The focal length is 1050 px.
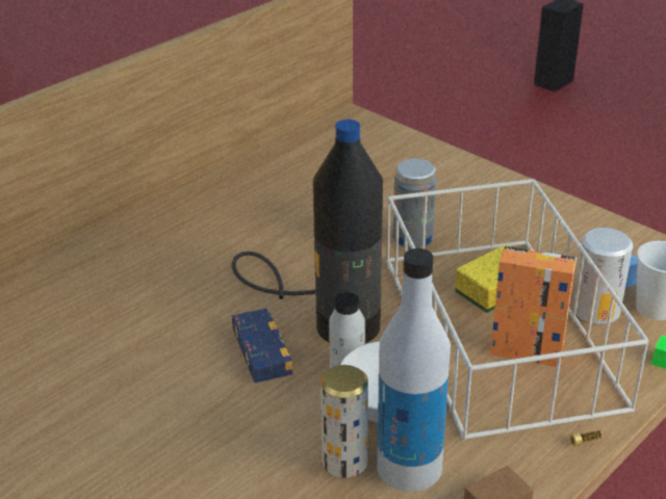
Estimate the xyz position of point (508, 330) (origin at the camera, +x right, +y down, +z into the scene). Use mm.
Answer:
(227, 104, 1353)

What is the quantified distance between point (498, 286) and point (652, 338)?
0.251m

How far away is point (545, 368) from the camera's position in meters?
1.362

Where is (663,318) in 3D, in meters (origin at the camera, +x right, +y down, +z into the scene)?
(0.456, 0.095, 1.439)

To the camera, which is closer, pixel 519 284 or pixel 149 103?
pixel 519 284

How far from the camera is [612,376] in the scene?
4.386 ft

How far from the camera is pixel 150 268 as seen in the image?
1555 mm

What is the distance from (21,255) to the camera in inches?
61.49

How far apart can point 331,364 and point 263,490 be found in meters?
0.218

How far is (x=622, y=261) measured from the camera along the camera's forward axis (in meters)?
1.373

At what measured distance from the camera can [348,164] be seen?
1265 millimetres

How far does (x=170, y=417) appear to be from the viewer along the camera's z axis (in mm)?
1296

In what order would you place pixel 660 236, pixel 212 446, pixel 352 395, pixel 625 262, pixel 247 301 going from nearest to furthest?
pixel 352 395, pixel 212 446, pixel 625 262, pixel 247 301, pixel 660 236

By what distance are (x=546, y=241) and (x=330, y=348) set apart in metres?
0.441

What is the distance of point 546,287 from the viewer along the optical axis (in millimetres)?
1298

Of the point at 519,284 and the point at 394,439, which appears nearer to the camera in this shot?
the point at 394,439

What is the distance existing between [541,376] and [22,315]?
2.347 ft
